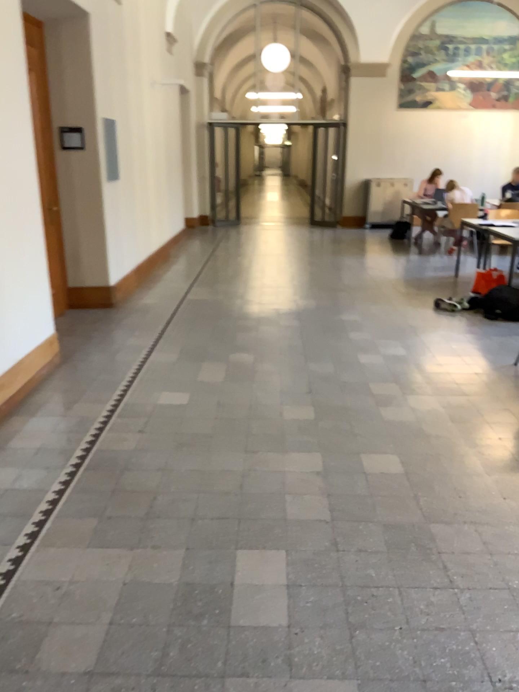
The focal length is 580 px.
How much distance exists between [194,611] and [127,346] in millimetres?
2939

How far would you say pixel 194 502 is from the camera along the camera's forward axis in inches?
103

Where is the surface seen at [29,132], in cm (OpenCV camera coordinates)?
(-150, -135, 381)

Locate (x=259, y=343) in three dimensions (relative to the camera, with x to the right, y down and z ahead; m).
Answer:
(0.01, 0.04, 4.73)

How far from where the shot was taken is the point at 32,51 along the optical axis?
4.28 meters

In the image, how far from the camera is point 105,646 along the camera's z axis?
1.86 meters

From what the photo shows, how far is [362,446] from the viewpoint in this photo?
10.3 ft

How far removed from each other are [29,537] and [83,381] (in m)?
1.73

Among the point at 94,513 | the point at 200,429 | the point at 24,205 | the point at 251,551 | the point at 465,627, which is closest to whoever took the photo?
the point at 465,627

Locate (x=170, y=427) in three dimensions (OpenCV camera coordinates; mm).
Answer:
(-508, 511, 3344)

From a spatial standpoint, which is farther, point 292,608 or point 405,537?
point 405,537

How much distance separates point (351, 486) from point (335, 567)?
1.95 ft

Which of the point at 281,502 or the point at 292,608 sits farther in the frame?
the point at 281,502

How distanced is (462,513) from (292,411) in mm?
1269

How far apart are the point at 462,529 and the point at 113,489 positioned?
1.56m

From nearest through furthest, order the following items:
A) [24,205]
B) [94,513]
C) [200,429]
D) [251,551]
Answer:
[251,551], [94,513], [200,429], [24,205]

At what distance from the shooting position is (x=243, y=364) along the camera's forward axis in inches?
169

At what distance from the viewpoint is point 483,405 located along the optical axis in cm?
365

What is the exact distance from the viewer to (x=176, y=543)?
2.34m

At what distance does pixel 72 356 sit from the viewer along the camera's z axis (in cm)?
443

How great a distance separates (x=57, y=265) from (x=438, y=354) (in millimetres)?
3145

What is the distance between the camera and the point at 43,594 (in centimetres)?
206
